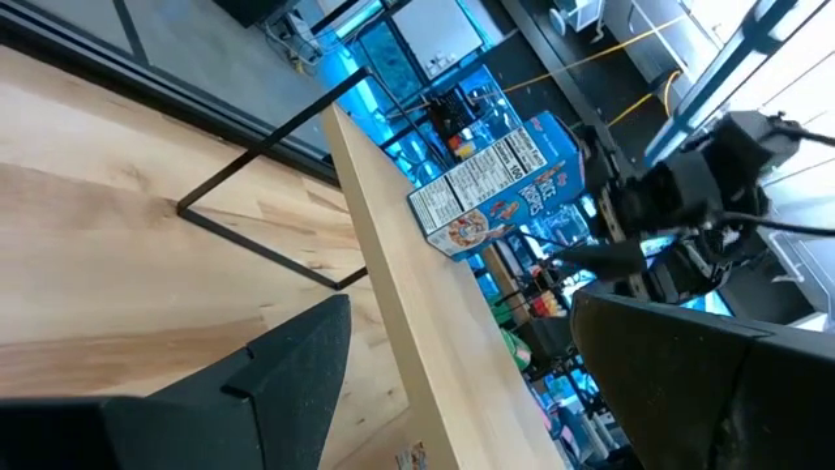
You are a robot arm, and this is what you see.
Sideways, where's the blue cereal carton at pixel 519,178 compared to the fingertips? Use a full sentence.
Taken left-right from the claw, the blue cereal carton at pixel 519,178 is located 0.053 m to the right.

